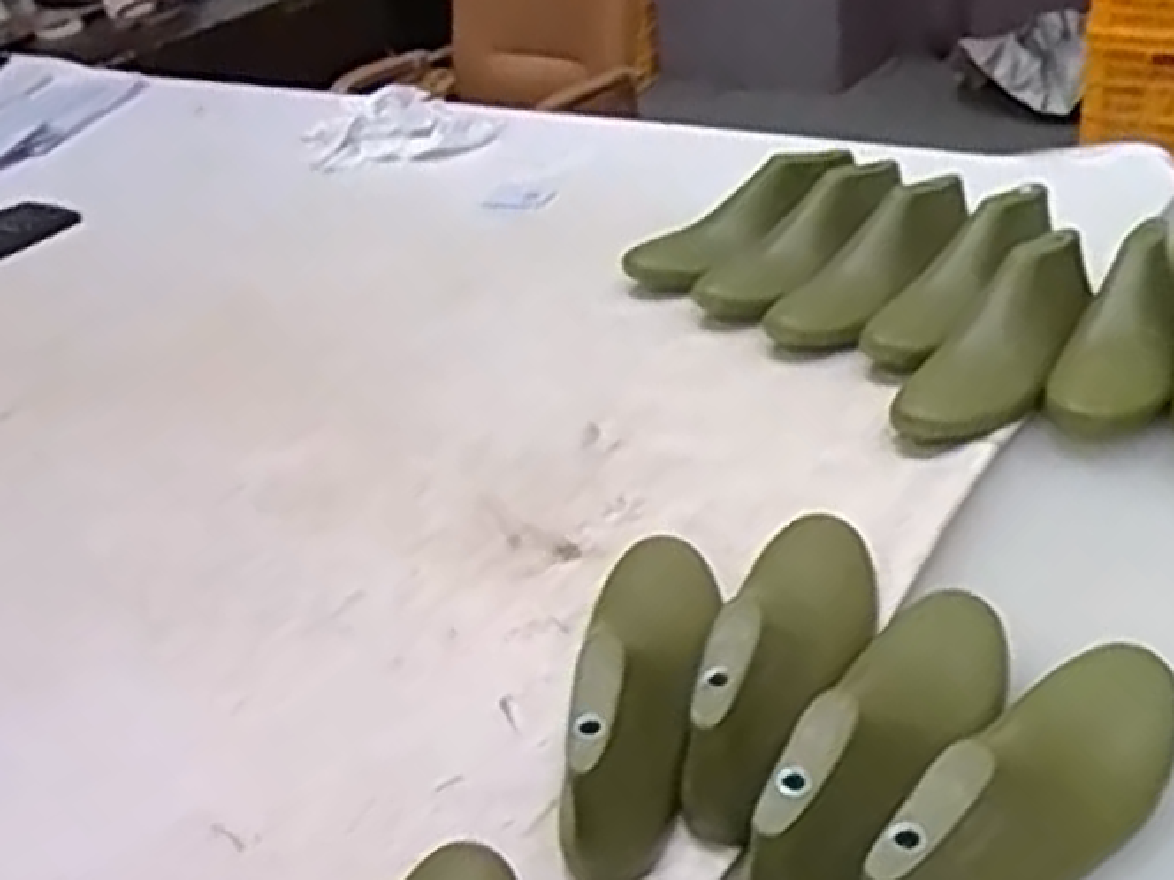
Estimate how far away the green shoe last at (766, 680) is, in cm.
75.2
